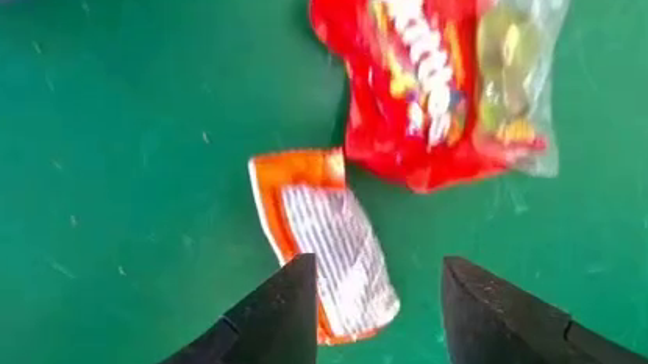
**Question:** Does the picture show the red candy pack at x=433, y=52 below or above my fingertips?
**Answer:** Above

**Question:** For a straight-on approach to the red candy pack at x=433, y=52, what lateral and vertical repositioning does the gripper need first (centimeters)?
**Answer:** Right 2.1 centimetres and up 4.1 centimetres

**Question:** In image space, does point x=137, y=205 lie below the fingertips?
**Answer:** No

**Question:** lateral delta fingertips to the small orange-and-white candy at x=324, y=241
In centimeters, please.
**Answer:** Left 1.4 centimetres

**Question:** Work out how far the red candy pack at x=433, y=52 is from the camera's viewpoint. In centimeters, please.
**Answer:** 16.1 centimetres

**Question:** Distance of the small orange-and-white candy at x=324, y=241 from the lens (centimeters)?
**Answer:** 16.2 centimetres

